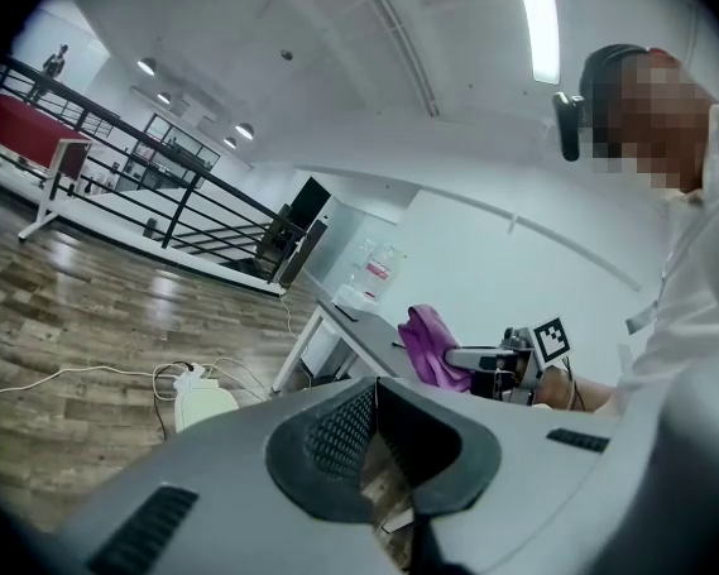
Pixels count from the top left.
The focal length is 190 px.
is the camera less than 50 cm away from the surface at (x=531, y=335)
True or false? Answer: true
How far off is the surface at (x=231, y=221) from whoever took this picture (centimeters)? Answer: 303.9 cm
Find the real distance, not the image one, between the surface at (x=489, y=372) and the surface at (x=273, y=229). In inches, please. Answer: 158.6 in
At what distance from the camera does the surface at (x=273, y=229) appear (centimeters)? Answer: 355.7 cm
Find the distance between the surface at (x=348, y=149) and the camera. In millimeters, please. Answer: 2842 mm
